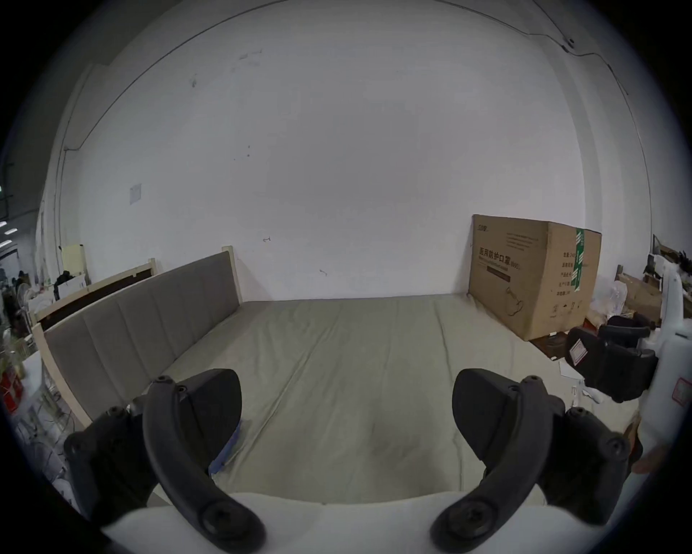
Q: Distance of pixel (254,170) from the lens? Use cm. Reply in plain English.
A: The estimated depth of pixel (254,170) from the camera is 104.8 cm.
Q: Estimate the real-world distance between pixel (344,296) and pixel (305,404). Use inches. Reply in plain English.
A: Going straight from pixel (344,296) to pixel (305,404) covers 31.5 in.
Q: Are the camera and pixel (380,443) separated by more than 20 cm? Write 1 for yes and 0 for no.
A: 1
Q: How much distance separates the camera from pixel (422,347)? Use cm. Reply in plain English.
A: Pixel (422,347) has a depth from the camera of 70.9 cm.
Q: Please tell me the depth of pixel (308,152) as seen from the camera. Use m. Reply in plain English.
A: The distance from the camera to pixel (308,152) is 1.014 m.
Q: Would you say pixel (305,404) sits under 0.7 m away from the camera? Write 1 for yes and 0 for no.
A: 1
